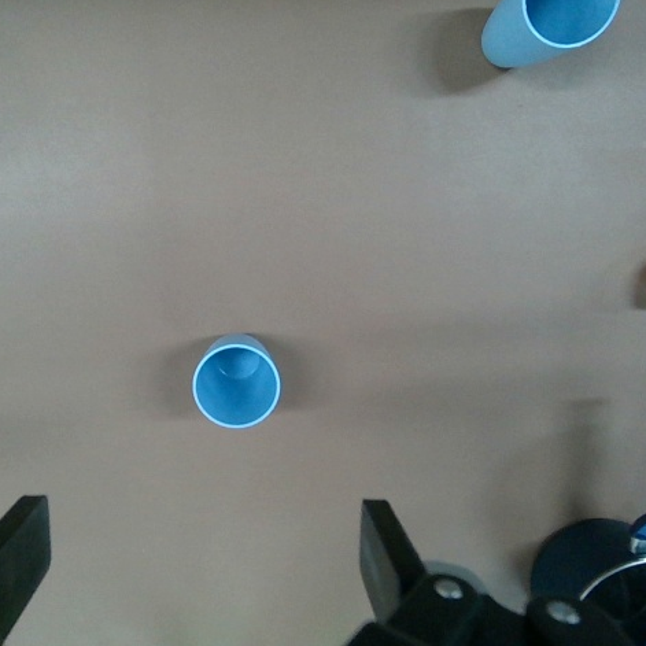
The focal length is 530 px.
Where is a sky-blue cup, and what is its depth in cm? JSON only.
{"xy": [520, 18], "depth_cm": 43.8}
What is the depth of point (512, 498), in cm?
61.1
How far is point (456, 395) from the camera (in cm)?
58.8
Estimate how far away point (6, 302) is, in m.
0.570
